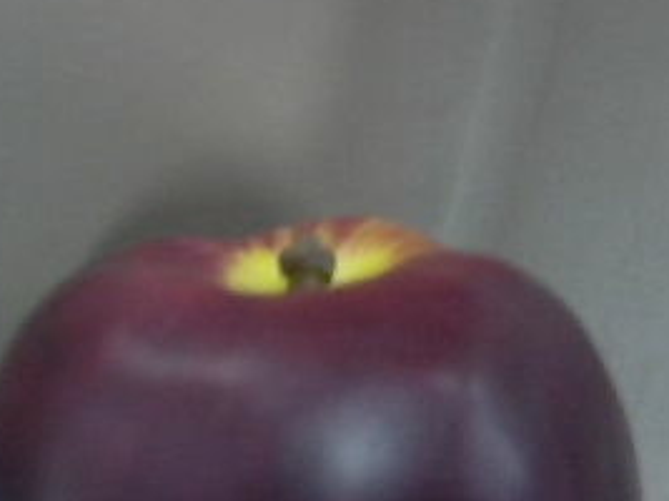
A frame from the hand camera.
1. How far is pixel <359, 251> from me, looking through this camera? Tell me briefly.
Somewhere near 16.7 centimetres.
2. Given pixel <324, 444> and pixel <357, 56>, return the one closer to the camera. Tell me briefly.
Looks like pixel <324, 444>.
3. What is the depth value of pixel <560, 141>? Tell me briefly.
It's about 18.1 centimetres away.
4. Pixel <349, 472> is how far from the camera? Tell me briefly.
Around 13.0 centimetres.
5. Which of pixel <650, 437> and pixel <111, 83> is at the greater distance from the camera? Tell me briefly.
Pixel <650, 437> is further.
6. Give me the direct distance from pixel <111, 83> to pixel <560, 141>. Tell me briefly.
approx 6.9 centimetres
